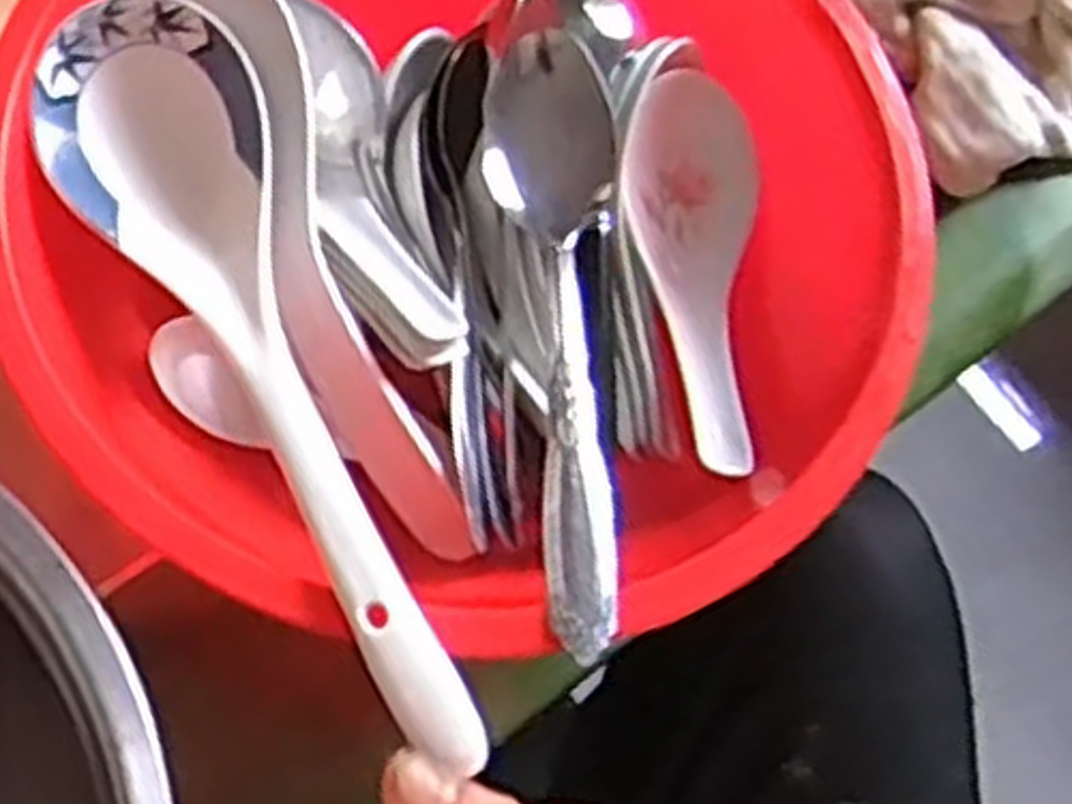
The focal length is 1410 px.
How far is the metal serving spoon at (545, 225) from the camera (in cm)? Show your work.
Opposite edges: (548, 31), (560, 647)
Real size across the line of sight ~ 16.0 cm
Size in the image = sqrt((560 - 548)**2 + (647 - 31)**2) = 616 px
Depth = focal length * real size / size in the image = 1410 * 16.0 / 616 = 36.6 cm
